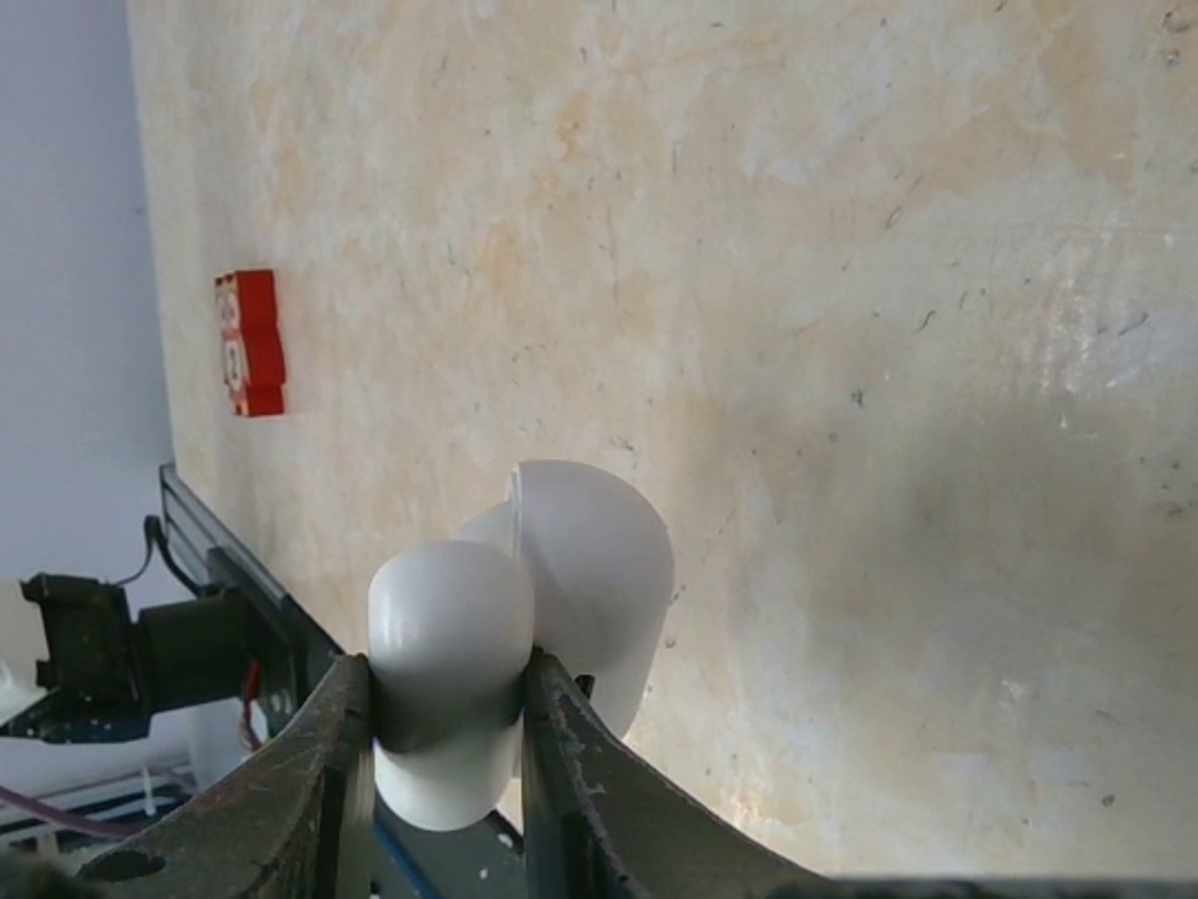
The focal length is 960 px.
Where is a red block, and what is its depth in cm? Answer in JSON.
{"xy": [242, 289], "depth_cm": 45.5}
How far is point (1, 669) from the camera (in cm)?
45.9
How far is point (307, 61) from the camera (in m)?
0.374
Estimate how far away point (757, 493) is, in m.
0.189
